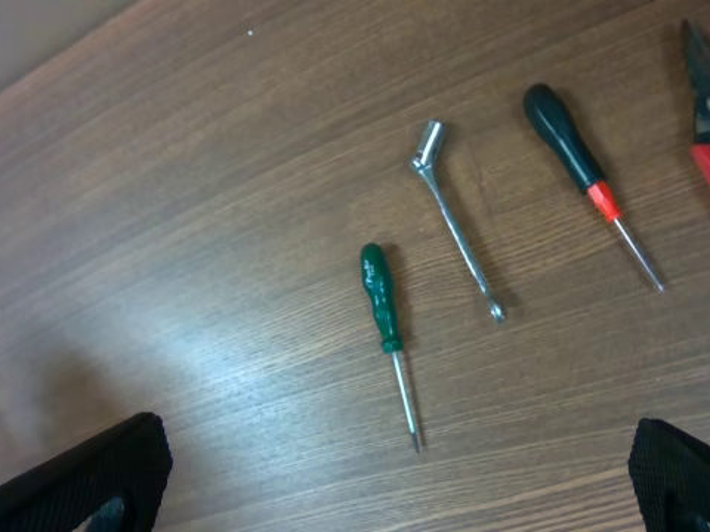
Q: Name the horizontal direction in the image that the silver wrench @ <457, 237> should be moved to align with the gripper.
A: Left
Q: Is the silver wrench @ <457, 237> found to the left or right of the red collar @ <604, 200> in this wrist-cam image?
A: Left
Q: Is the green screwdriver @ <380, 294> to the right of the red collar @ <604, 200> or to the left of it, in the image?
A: Left
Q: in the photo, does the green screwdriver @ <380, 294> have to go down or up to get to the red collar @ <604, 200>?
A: Up
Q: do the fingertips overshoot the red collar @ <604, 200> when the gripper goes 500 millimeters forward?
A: Yes
